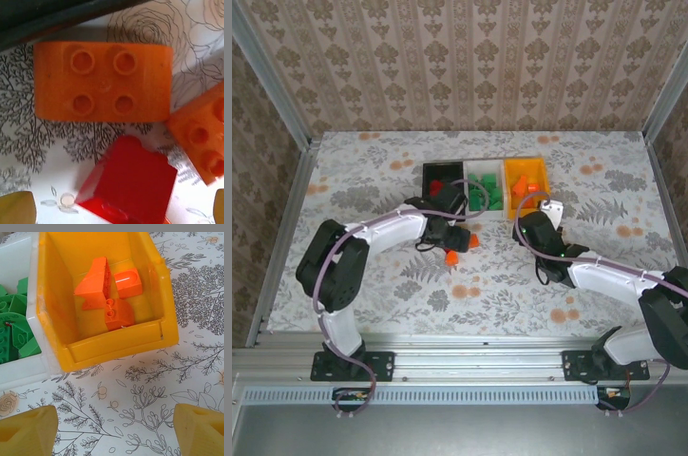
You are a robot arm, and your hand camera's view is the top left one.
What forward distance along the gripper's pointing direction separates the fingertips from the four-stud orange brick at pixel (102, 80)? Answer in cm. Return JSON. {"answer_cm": 2.2}
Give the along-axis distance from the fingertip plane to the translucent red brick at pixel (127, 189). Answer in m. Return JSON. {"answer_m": 0.007}
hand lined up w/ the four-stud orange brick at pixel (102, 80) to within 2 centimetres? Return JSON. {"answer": false}
